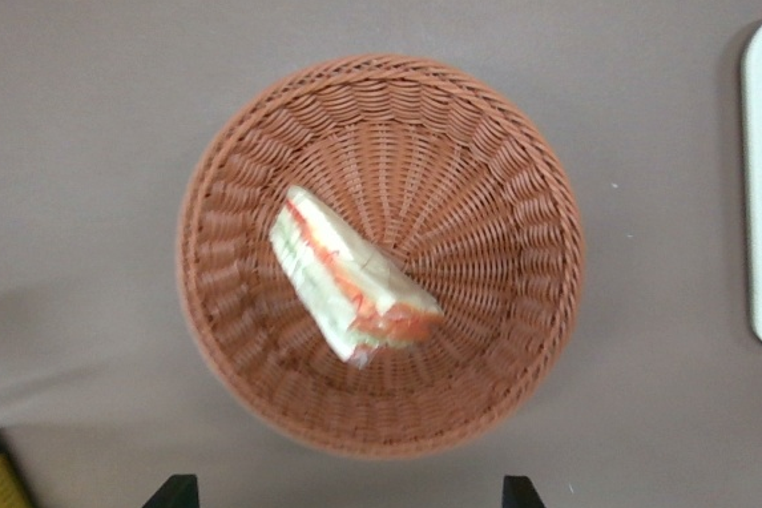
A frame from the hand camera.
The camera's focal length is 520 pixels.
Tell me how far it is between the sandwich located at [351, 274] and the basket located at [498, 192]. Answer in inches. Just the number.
5.9
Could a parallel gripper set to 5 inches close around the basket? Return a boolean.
False
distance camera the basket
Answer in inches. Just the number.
15.7
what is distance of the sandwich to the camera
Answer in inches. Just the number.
12.6
